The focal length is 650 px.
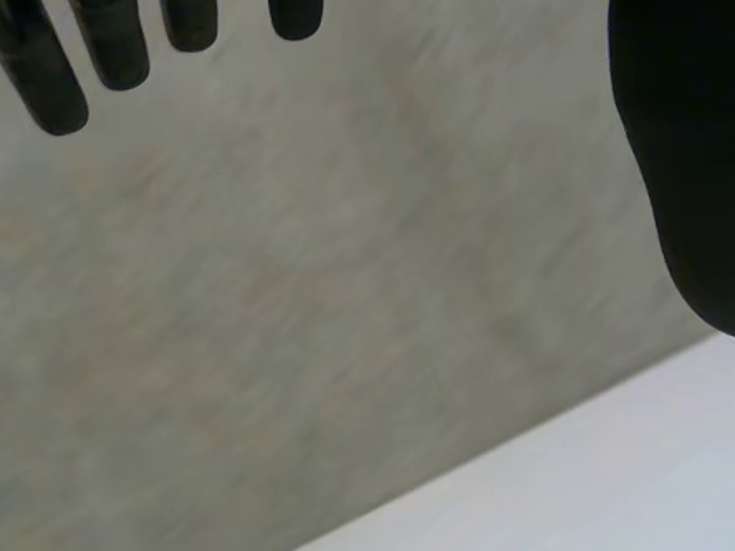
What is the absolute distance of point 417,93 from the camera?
26.52 inches

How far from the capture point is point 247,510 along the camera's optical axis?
2.133ft

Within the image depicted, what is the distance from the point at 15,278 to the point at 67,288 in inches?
1.93

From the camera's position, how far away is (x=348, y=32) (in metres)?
0.656

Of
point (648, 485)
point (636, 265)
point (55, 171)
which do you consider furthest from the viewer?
point (636, 265)

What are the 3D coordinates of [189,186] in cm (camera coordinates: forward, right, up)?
(62.8, -17.6, 8.8)

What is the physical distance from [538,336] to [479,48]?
1.015 feet

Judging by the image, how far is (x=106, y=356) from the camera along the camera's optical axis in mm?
617

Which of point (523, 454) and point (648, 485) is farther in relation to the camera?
point (523, 454)

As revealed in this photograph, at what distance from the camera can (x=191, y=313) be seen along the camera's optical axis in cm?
63.2

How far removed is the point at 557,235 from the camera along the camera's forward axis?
71.0 cm

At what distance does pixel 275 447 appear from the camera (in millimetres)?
654

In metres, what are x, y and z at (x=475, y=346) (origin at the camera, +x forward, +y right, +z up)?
(0.696, 0.112, -0.075)

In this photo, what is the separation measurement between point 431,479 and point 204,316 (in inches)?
11.40

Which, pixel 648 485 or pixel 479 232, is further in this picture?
pixel 479 232

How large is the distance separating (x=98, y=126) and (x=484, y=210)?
398 mm

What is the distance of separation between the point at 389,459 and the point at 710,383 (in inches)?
12.37

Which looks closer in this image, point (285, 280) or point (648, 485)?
point (648, 485)

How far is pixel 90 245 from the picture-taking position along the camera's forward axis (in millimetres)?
610

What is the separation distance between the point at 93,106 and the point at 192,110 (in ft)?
0.313

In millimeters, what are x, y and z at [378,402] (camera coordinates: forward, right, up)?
(675, 10, -131)

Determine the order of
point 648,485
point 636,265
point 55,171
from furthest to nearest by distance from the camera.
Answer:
point 636,265 → point 55,171 → point 648,485

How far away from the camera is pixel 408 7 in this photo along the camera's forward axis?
668mm
